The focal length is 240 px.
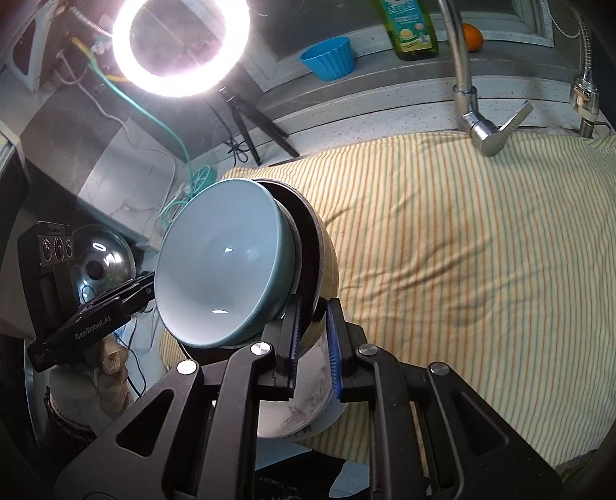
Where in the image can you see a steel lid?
[99,265]

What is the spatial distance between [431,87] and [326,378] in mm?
490

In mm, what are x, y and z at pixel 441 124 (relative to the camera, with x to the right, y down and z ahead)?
(231, -209, 330)

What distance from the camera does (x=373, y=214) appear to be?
285 mm

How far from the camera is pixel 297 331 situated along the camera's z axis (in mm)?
91

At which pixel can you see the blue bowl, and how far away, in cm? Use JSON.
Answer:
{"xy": [219, 265], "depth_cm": 15.5}

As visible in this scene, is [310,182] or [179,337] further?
[310,182]

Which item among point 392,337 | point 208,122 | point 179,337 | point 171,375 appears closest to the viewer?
point 171,375

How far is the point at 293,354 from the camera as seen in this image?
0.255ft

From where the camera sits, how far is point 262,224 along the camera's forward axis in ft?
0.462

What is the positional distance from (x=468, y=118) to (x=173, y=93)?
49.0 cm

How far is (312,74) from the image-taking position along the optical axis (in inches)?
18.23

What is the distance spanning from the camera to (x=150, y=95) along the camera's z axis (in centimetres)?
43.6

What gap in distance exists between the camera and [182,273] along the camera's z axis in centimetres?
15.5

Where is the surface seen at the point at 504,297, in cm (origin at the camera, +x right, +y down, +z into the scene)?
(19.2, 5.4, 17.0)

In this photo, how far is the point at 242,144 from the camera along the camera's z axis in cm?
48.4

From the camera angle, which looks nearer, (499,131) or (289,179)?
(499,131)

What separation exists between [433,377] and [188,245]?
6.76 inches

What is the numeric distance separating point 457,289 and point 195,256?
239 mm
